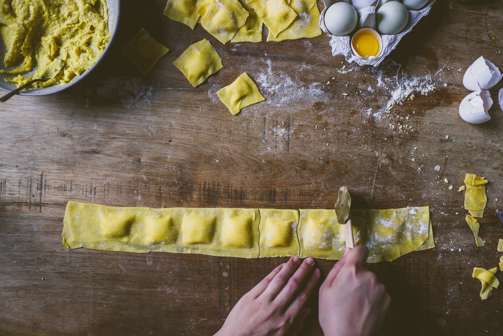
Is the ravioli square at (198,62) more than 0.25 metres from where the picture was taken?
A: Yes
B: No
A

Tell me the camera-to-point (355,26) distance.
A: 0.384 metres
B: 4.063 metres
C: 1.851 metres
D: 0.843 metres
A

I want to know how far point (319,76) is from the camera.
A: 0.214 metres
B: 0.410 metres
B

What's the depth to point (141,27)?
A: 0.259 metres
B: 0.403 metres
B

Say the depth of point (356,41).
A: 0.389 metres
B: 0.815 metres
A

